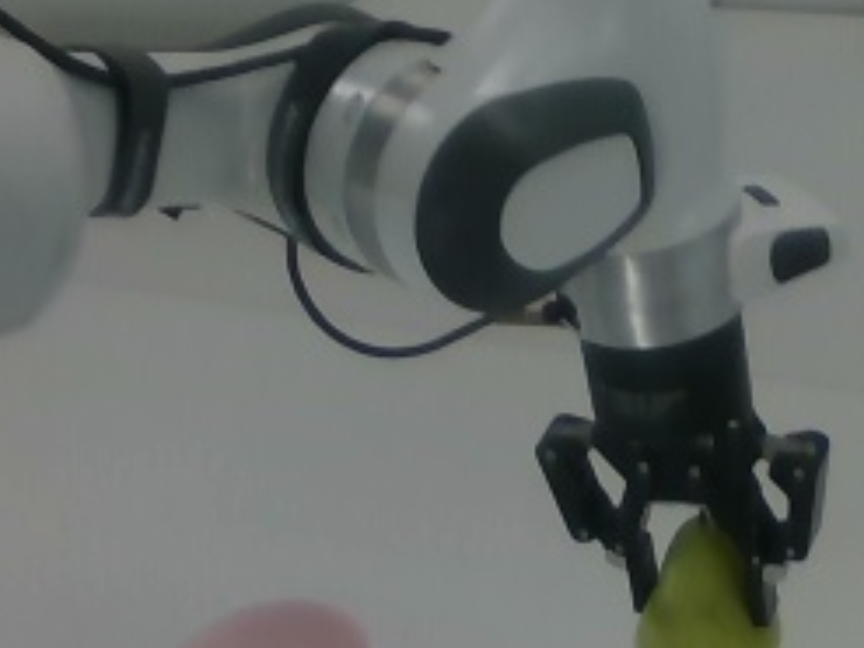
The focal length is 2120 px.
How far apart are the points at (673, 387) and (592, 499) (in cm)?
12.7
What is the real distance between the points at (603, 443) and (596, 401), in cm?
4.0
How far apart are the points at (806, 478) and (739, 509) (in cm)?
4.1
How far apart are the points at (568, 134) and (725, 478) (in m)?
0.230
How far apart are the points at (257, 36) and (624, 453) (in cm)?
25.7
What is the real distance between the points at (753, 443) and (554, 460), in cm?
10.1
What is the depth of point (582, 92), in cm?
82.2
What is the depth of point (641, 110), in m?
0.850
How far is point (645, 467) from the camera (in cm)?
98.7
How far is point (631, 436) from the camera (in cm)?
95.6
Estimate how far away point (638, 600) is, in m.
1.051
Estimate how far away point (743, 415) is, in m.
0.967
